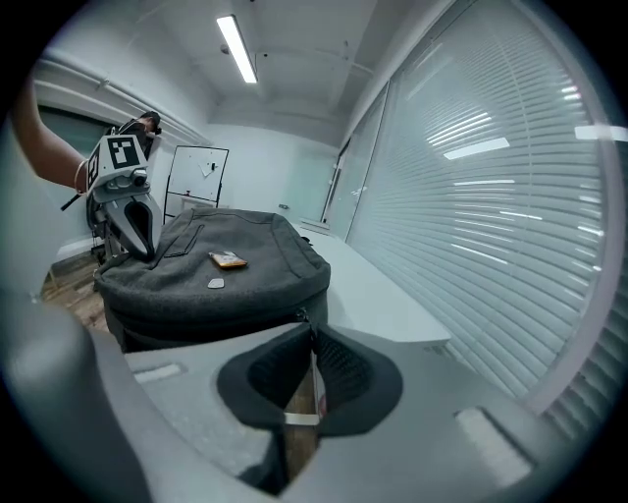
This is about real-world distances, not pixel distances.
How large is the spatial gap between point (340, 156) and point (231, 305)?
134.48 inches

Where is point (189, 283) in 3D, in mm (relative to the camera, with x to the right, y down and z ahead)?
(-145, 38, 141)

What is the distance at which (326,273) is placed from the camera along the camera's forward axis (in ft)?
0.559

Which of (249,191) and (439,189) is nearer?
(439,189)

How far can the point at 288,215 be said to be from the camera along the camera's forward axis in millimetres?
3090

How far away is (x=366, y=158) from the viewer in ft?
3.510

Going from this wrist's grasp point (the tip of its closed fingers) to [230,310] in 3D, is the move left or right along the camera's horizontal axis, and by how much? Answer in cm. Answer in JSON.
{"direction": "left", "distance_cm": 5.6}

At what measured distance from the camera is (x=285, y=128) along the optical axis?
2.614 m

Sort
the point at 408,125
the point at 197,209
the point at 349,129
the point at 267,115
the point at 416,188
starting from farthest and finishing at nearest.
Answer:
the point at 267,115, the point at 349,129, the point at 408,125, the point at 416,188, the point at 197,209

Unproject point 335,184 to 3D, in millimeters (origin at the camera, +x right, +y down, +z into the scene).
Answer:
(419, -1361, 2884)

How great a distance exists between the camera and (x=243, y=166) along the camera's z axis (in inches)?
108.71

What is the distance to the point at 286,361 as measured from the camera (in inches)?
2.83

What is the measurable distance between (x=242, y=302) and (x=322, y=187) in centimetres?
317.9

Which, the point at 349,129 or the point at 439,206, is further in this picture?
the point at 349,129

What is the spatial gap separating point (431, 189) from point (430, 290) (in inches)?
12.79

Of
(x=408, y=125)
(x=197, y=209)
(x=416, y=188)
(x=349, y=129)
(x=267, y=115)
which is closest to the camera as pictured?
(x=197, y=209)

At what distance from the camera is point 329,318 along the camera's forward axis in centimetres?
20.4

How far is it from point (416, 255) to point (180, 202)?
3874 millimetres

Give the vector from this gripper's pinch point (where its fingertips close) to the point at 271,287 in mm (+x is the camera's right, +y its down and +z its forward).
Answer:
(-29, -22, 13)

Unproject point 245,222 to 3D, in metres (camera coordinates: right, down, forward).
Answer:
(-0.188, -0.076, 0.380)

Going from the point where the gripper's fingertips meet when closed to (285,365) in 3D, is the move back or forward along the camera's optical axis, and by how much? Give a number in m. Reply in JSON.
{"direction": "back", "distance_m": 0.036}

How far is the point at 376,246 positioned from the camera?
68.0 cm

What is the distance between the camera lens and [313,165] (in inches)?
112.20

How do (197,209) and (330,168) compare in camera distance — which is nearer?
(197,209)

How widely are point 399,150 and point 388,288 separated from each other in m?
0.691

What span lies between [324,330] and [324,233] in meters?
1.076

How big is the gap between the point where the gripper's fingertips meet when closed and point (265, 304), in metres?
0.034
